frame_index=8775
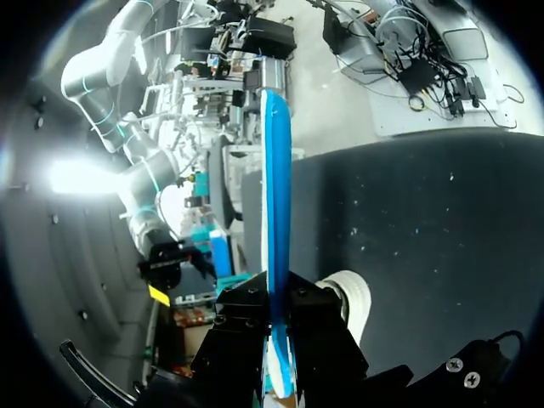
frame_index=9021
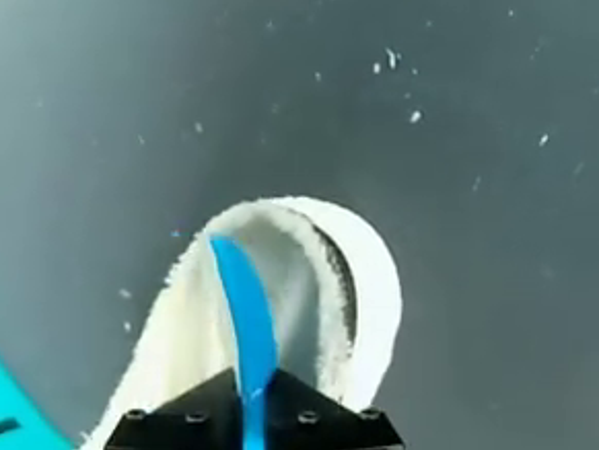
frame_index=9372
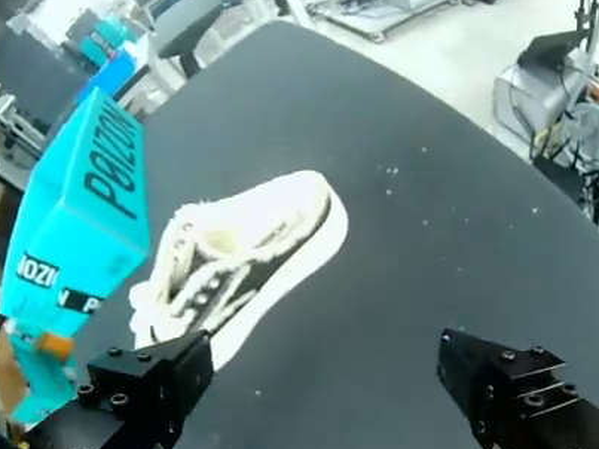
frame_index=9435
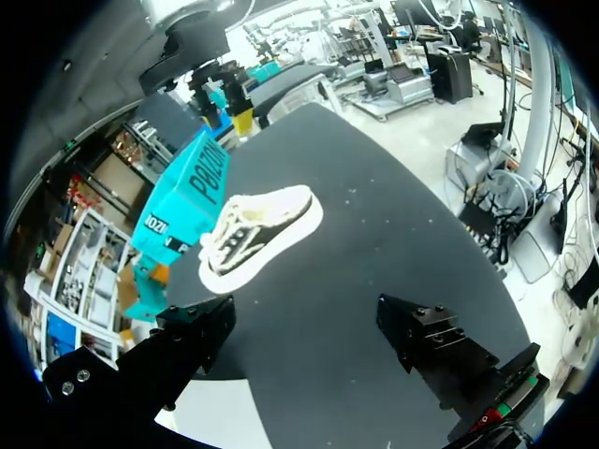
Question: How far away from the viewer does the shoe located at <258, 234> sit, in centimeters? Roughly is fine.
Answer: That's 28 centimetres.

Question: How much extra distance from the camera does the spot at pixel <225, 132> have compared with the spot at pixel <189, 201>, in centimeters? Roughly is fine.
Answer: It's 84 centimetres farther away.

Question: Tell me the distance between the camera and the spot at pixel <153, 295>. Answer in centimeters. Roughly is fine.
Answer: Roughly 128 centimetres from the viewpoint.

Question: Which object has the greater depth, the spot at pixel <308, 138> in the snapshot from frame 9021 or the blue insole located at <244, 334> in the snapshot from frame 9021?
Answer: The spot at pixel <308, 138> in the snapshot from frame 9021, I'd say.

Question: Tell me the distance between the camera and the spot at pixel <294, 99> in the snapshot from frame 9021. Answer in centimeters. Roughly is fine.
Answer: The depth is 18 centimetres.

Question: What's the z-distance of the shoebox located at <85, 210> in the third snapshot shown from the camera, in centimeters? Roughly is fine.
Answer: Looks like 32 centimetres.

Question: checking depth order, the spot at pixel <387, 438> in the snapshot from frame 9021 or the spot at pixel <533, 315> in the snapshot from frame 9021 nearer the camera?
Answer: It's the spot at pixel <387, 438> in the snapshot from frame 9021.

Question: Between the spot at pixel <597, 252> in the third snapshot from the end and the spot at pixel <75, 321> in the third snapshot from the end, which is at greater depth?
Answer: The spot at pixel <75, 321> in the third snapshot from the end is further away.

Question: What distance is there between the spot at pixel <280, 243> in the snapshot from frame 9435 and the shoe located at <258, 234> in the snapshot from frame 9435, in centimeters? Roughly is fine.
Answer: Straight line: 5 centimetres.

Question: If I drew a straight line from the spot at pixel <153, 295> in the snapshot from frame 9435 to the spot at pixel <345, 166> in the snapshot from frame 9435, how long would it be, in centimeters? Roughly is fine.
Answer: approx 182 centimetres

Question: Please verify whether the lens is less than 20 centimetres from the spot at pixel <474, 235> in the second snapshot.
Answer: yes

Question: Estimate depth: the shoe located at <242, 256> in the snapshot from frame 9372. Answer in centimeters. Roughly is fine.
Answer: Around 22 centimetres.

